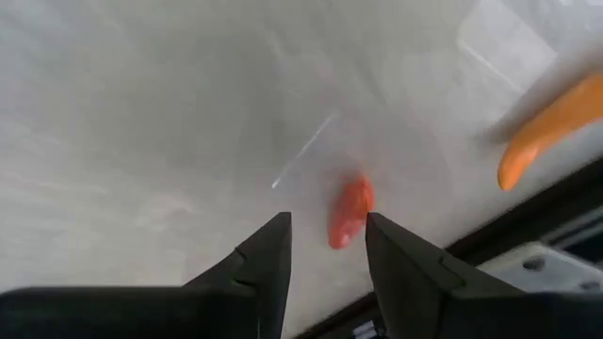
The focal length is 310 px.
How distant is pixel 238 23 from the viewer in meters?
0.076

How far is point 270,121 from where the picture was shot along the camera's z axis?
99 millimetres

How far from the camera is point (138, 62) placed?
0.082 metres

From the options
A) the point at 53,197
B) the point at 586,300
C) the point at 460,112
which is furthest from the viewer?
the point at 53,197

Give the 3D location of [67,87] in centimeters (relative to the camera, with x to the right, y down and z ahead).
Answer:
(-6.7, -2.4, 8.6)

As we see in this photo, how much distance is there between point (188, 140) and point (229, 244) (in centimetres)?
6.6

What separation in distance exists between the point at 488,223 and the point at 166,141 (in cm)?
14.8

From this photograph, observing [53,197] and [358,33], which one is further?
[53,197]

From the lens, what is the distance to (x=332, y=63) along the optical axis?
8.5cm

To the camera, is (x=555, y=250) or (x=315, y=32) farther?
(x=555, y=250)

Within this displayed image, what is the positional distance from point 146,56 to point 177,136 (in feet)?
0.091

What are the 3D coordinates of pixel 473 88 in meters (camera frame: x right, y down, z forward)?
(0.053, -0.026, 0.093)

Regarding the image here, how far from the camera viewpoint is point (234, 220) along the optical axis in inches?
5.35

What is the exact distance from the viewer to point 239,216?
13.4 centimetres

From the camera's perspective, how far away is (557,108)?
3.78 inches

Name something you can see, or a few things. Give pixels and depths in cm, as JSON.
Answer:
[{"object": "orange stick", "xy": [556, 127], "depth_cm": 9.7}, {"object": "red stick", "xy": [350, 212], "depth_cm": 12.8}]

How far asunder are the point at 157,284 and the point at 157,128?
12.0cm

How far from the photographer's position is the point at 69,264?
0.157 metres
